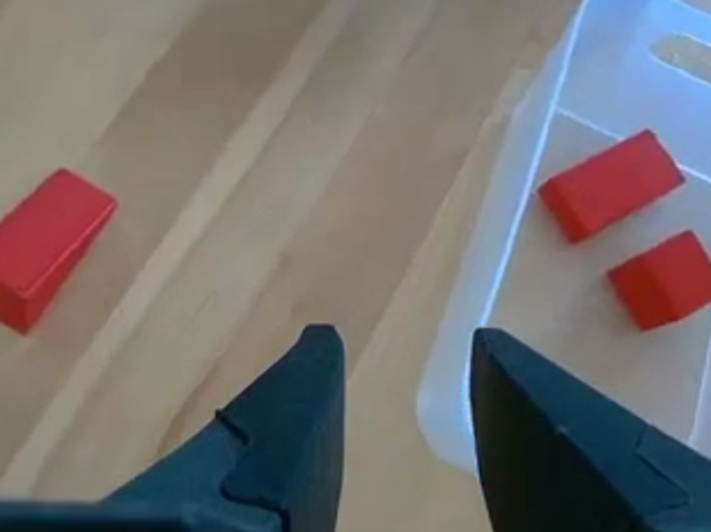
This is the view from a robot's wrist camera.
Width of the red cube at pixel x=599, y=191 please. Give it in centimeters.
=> 2.9 cm
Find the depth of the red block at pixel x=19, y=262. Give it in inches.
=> 10.8 in
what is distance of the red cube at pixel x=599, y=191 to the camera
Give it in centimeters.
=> 32.4 cm
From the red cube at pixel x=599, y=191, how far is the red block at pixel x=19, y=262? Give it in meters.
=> 0.239 m
